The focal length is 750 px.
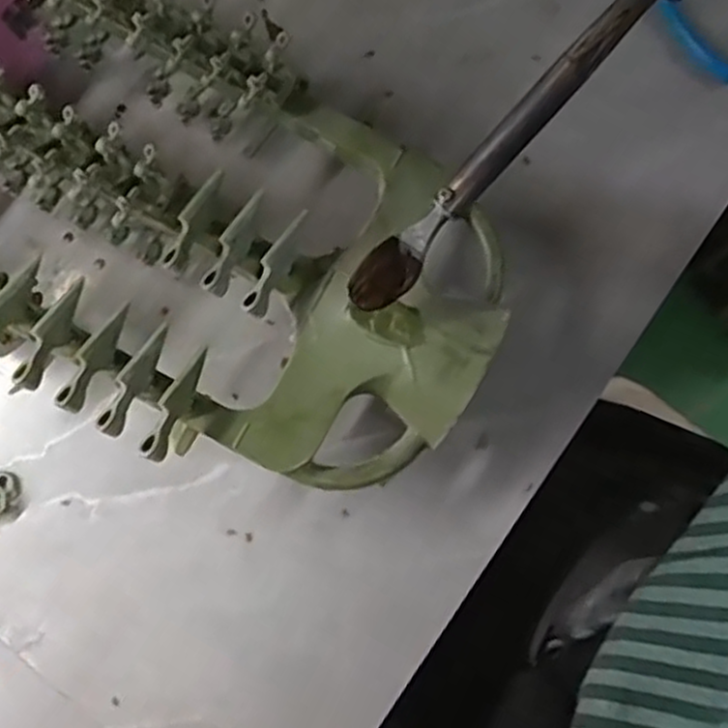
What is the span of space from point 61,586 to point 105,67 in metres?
0.301

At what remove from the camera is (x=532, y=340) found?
0.428 meters

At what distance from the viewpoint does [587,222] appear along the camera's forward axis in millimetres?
439

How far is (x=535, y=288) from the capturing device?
0.426m

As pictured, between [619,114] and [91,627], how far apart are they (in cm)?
41.8

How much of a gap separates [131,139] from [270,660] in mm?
311

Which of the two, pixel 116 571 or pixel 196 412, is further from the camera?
pixel 116 571

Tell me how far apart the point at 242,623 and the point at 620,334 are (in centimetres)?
26.0

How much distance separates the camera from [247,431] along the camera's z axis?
0.357 metres

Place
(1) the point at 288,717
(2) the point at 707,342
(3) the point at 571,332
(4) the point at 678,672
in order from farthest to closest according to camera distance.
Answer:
(2) the point at 707,342 → (3) the point at 571,332 → (1) the point at 288,717 → (4) the point at 678,672

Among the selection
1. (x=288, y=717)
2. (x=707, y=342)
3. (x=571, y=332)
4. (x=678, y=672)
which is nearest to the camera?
(x=678, y=672)

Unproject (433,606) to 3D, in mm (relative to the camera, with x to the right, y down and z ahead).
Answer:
(36, 126, 398)

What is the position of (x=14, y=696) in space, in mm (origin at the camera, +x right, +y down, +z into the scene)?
(-179, 170, 394)

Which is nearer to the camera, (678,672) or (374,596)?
(678,672)

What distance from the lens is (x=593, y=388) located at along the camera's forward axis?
428 mm

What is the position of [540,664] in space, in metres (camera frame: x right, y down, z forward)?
(0.098, 0.167, 0.427)

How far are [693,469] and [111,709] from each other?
0.377 m

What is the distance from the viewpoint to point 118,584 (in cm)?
39.9

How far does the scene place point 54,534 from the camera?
0.408 metres

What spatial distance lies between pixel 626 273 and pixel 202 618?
0.301m

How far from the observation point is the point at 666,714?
0.351 m

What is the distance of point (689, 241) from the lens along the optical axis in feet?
1.425

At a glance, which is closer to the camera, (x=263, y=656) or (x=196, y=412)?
(x=196, y=412)
